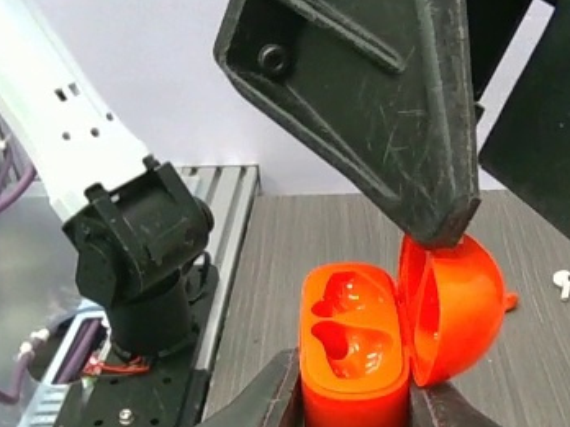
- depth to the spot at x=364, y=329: 12.3 centimetres
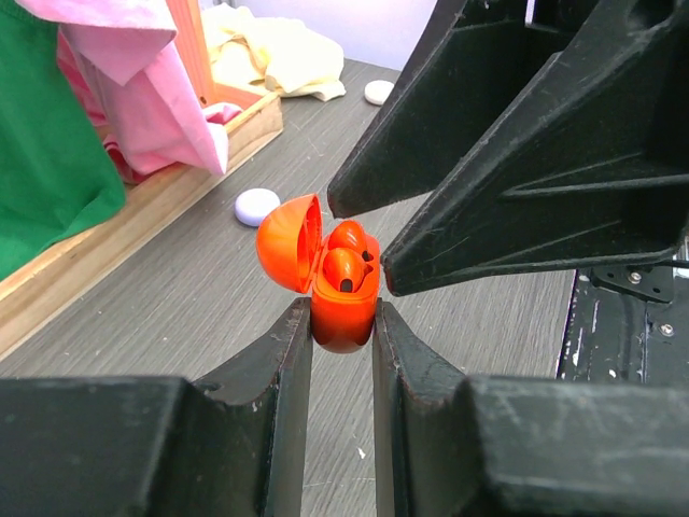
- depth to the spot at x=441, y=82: 13.5 centimetres
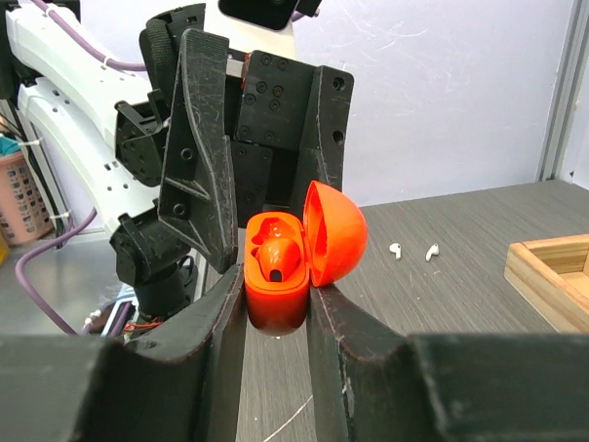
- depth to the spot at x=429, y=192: 82.4 centimetres
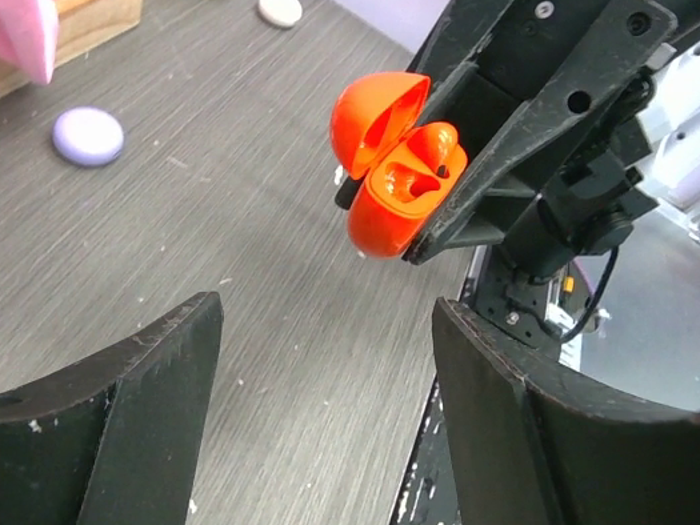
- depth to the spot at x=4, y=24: 27.3 centimetres
